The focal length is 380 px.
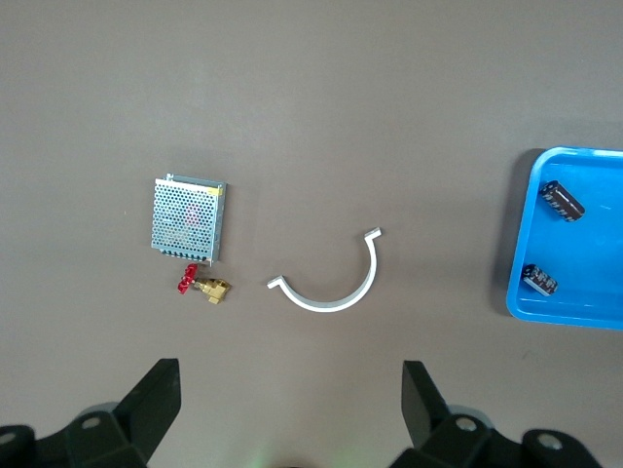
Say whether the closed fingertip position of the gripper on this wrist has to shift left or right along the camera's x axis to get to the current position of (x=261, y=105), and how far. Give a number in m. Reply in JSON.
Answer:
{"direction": "left", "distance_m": 0.070}

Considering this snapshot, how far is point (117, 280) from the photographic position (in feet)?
2.126

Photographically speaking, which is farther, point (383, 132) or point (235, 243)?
point (235, 243)

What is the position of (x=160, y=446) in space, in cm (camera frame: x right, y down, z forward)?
(-29.6, 39.7, 71.6)

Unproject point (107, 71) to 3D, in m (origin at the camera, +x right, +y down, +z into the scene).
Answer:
(-0.318, -0.256, 0.575)

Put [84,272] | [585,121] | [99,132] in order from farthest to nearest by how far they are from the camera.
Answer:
1. [84,272]
2. [99,132]
3. [585,121]

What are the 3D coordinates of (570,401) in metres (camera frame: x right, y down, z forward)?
(0.437, 0.278, 0.637)

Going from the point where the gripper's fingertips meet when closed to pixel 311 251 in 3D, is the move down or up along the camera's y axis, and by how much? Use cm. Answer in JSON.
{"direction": "up", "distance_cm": 4.1}

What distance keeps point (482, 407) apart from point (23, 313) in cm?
83.1

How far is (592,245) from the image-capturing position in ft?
1.899

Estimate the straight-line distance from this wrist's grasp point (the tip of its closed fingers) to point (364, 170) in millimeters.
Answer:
456

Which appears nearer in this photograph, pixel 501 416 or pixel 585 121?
pixel 585 121

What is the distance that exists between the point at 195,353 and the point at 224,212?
0.859 ft

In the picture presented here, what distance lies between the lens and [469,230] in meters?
0.588

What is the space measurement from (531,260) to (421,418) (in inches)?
22.07

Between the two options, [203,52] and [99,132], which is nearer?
[203,52]

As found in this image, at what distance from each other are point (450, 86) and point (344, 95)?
15.4 centimetres

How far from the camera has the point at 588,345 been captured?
24.20 inches

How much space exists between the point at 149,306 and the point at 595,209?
2.419ft

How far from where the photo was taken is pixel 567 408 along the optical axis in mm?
640

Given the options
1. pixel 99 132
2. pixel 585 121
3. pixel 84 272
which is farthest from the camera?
pixel 84 272

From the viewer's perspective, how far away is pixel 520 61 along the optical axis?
53.3 cm

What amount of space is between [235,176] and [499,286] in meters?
0.458

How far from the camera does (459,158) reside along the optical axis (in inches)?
22.31

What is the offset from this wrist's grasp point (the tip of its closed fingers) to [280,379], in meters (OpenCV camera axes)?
(-0.049, 0.188, 0.502)

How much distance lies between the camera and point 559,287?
59.6 centimetres

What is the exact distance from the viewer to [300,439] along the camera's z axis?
690 mm
